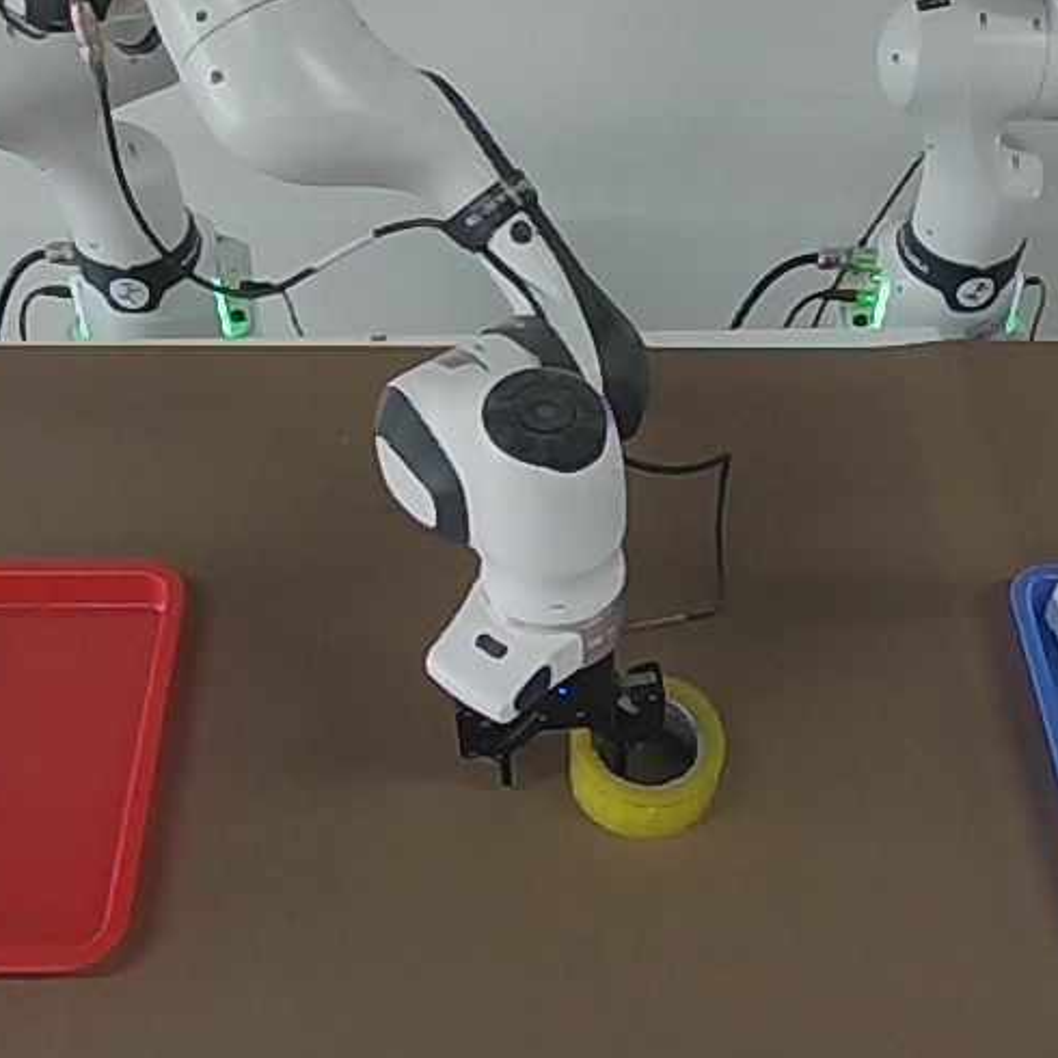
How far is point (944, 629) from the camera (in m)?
1.071
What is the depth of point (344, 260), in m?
1.939
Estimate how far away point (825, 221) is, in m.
1.925
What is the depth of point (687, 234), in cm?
193.6
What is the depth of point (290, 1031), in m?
0.869
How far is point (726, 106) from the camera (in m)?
1.760
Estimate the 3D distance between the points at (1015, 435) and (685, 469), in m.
0.300
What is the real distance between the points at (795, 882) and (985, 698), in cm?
22.4
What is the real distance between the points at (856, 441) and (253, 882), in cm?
64.2
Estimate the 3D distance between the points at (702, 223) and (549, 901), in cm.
126.5
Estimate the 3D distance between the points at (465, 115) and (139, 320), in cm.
62.5
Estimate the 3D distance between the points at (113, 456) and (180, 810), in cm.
36.3
